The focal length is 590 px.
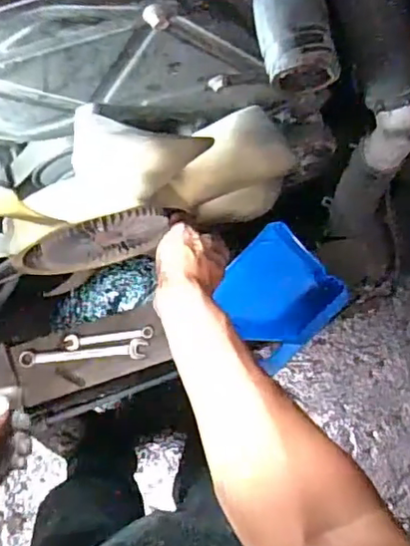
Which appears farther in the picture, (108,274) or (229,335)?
(108,274)

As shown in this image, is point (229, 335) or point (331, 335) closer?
point (229, 335)

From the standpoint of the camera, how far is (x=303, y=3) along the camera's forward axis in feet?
1.182

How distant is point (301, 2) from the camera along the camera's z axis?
35.9 cm

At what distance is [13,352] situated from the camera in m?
0.862

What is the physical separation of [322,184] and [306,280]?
173mm

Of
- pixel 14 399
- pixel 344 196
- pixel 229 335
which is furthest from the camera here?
pixel 344 196

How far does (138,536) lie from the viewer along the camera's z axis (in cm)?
47.9

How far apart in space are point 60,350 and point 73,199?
1.260 feet

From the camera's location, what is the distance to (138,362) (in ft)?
2.830

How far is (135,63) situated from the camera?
0.463 meters

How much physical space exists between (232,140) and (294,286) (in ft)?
1.082

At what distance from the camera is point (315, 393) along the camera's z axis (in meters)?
1.362

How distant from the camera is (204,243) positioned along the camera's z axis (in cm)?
57.0

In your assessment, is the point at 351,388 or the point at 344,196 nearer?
the point at 344,196

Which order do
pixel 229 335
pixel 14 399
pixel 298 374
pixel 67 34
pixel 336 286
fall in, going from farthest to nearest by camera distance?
pixel 298 374, pixel 336 286, pixel 14 399, pixel 229 335, pixel 67 34

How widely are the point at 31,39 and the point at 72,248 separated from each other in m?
0.259

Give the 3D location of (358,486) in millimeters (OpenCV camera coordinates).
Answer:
(99, 137, 370)

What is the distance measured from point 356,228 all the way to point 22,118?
0.590 meters

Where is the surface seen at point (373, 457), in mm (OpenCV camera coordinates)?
(397, 434, 1357)

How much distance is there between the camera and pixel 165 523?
1.596 ft

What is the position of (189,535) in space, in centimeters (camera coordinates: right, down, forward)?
(-1.2, 21.0, 47.0)

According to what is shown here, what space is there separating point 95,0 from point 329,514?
360mm
